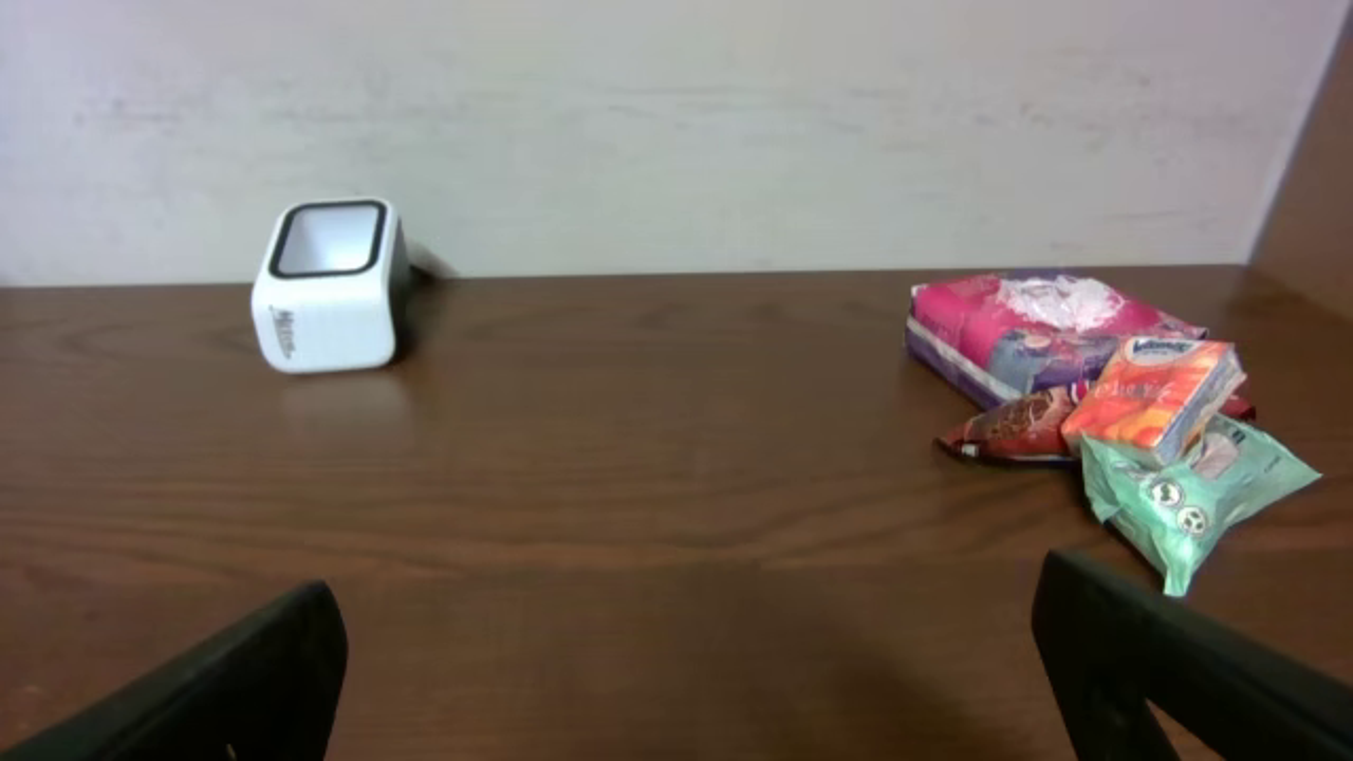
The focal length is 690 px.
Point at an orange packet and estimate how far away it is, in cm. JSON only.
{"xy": [1163, 390], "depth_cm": 33.8}
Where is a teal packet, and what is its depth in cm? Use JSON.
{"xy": [1172, 506], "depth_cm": 30.7}
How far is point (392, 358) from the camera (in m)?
0.482
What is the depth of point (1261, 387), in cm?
45.3
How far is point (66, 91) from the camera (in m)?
0.527
